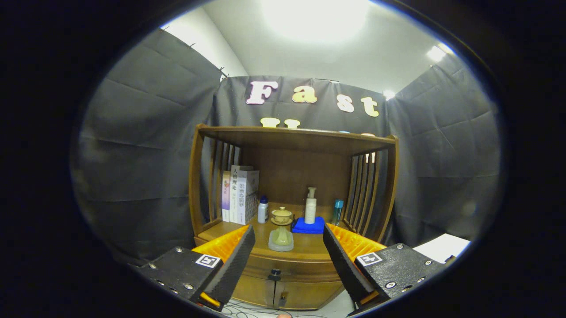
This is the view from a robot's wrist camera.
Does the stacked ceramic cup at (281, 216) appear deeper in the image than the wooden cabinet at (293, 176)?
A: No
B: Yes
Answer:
A: No
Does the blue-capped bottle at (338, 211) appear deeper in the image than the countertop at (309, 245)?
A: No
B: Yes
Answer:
B: Yes
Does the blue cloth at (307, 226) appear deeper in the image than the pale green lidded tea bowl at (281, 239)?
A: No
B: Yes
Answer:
B: Yes
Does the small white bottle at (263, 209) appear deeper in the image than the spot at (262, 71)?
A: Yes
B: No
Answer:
B: No
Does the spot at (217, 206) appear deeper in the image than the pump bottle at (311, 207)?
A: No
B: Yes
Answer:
A: No
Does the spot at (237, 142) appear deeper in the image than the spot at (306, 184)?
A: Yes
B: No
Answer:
B: No
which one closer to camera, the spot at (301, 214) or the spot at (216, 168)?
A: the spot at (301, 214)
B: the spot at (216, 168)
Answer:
B: the spot at (216, 168)
